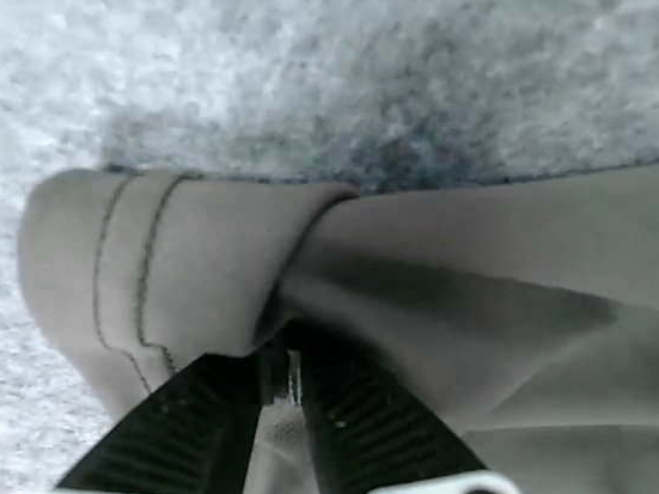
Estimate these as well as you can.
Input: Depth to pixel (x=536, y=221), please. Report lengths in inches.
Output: 3.9 inches
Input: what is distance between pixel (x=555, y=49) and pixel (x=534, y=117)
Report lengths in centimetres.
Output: 1.2 centimetres
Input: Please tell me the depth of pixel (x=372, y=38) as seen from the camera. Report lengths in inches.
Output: 3.3 inches
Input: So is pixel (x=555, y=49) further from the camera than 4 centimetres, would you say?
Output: yes
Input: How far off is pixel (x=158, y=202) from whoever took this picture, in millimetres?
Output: 92 millimetres
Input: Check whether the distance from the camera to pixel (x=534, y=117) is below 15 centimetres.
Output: yes
